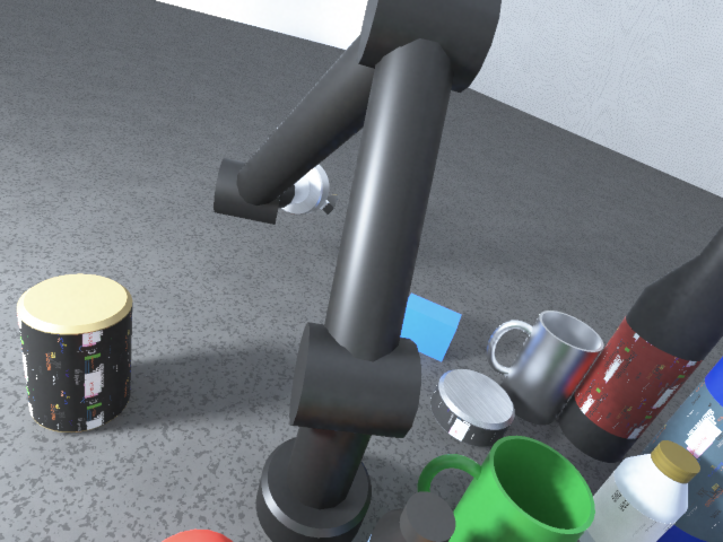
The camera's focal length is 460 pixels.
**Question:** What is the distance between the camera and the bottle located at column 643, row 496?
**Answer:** About 35.9 centimetres

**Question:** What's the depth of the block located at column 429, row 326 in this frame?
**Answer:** About 56.4 centimetres

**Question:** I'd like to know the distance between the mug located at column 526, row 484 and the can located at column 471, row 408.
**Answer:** About 10.6 centimetres

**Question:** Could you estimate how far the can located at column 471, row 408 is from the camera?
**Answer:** About 46.6 centimetres

